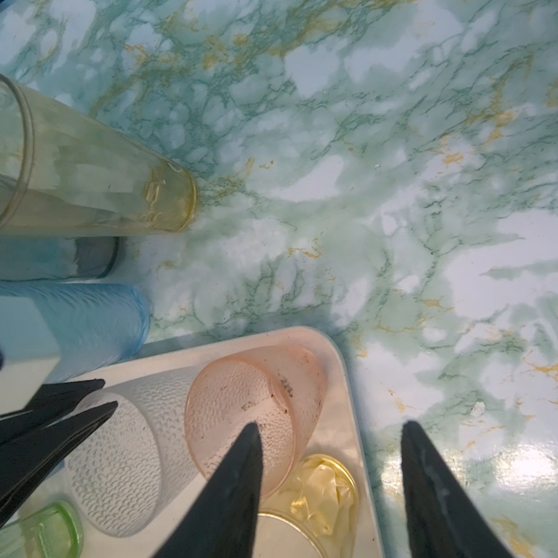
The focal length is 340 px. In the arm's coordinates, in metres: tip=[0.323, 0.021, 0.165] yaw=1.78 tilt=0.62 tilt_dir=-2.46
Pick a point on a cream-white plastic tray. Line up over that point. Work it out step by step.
Cream-white plastic tray: pixel (334, 439)
Spot straight below the gripper: (393, 339)
Error right in the image: about -0.046 m
Error up in the image: about -0.070 m
Image right, in the arm's axes = (cos(yaw), sin(yaw)) = (cos(1.78), sin(1.78)) = (-0.208, 0.978)
Image up, in the arm's axes = (-sin(yaw), cos(yaw)) = (-0.978, -0.208)
Move = error right * image right + error up * image up = -0.046 * (-0.208, 0.978) + (-0.070) * (-0.978, -0.208) = (0.078, -0.030) m
Goal = tip + move = (0.323, 0.021) + (0.078, -0.030) = (0.401, -0.009) m
Length of the move = sqrt(0.078^2 + (-0.030)^2) = 0.084 m
Lined up before moving (within 0.02 m)? 0.084 >= 0.02, so no
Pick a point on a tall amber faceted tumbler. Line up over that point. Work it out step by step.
Tall amber faceted tumbler: pixel (36, 172)
Spot straight below the gripper: (393, 339)
Error right in the image: about -0.167 m
Error up in the image: about 0.095 m
Image right, in the arm's axes = (cos(yaw), sin(yaw)) = (cos(1.78), sin(1.78)) = (-0.208, 0.978)
Image up, in the arm's axes = (-sin(yaw), cos(yaw)) = (-0.978, -0.208)
Move = error right * image right + error up * image up = -0.167 * (-0.208, 0.978) + 0.095 * (-0.978, -0.208) = (-0.058, -0.183) m
Goal = tip + move = (0.323, 0.021) + (-0.058, -0.183) = (0.265, -0.162) m
Length of the move = sqrt((-0.058)^2 + (-0.183)^2) = 0.192 m
Lined up before moving (within 0.02 m)? 0.192 >= 0.02, so no
